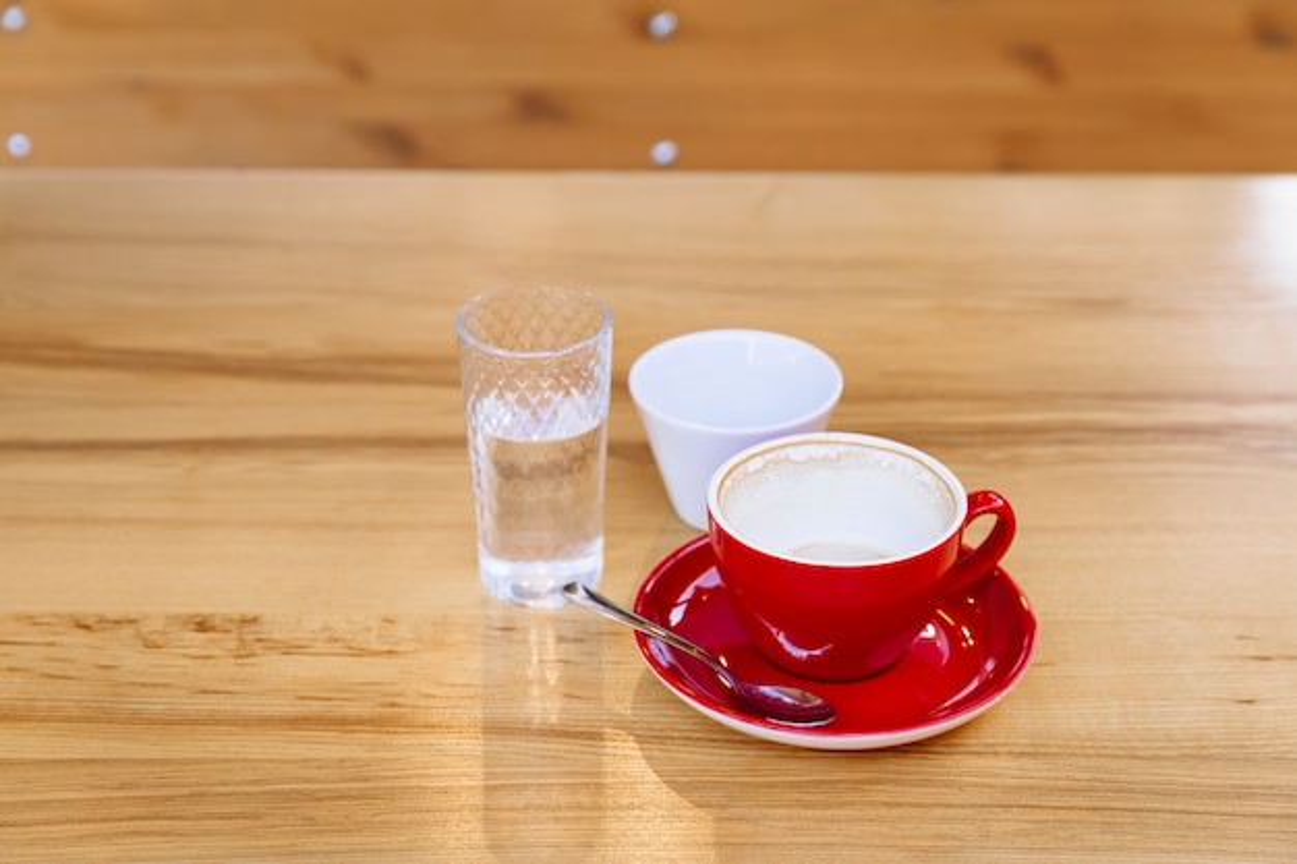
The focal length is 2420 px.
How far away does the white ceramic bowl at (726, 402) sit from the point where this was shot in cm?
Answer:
104.3 cm
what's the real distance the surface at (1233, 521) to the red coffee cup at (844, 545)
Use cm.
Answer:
17.6 cm
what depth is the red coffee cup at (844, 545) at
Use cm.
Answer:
92.5 cm
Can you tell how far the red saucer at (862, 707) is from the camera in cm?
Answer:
87.1 cm
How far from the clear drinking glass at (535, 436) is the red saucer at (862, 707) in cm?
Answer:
16.7 cm
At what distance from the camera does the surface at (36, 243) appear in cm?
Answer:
125.1 cm
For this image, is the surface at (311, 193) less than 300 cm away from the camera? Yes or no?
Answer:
yes
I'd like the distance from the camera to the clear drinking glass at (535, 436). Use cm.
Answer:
93.3 cm
